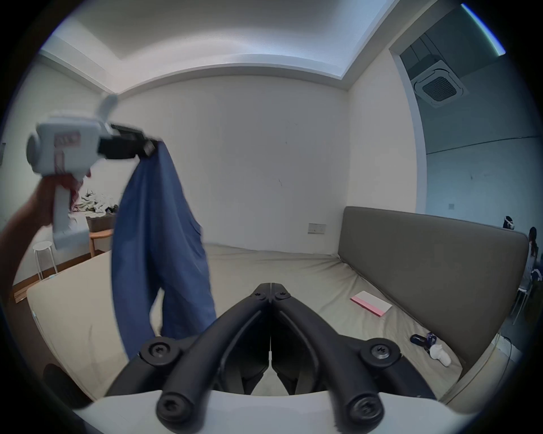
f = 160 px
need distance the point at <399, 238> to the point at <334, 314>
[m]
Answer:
0.55 m
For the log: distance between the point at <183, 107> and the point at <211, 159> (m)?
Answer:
0.77 m
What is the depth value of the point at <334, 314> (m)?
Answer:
0.62 m
